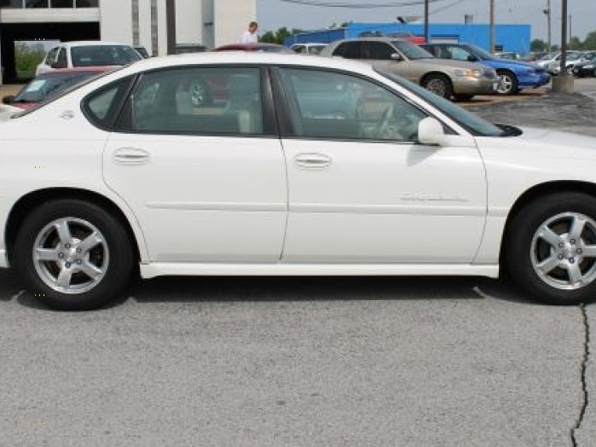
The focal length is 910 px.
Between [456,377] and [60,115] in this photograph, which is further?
[60,115]

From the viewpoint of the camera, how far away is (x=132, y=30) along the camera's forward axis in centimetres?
3807

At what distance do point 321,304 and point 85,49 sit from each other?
13.1 m

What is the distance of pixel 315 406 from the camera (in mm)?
4137

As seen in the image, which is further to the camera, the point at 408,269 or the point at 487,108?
the point at 487,108

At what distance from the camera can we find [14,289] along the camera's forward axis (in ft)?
19.9

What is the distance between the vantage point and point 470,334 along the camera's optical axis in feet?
16.7

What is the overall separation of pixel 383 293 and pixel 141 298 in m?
1.55

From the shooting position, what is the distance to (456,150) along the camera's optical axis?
5.46 meters

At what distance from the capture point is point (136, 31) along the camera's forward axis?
38.1 meters

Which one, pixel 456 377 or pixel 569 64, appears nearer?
pixel 456 377

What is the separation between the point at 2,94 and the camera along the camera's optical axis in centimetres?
2706

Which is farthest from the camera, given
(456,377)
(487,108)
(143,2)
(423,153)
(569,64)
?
(569,64)

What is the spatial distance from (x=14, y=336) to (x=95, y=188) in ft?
3.15

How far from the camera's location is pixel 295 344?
4.96 metres

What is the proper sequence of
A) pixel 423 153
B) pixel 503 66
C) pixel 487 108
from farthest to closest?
pixel 503 66, pixel 487 108, pixel 423 153

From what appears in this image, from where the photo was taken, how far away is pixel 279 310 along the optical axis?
555 centimetres

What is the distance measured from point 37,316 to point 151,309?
672 mm

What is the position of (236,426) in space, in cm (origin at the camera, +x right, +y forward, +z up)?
(-26, 393, -87)

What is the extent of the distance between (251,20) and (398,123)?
32.1 meters

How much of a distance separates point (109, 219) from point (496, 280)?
262 centimetres

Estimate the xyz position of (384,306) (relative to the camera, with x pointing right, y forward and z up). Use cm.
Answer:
(53, 561, -51)

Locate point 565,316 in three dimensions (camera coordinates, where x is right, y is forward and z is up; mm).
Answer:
(1594, 5425, -550)
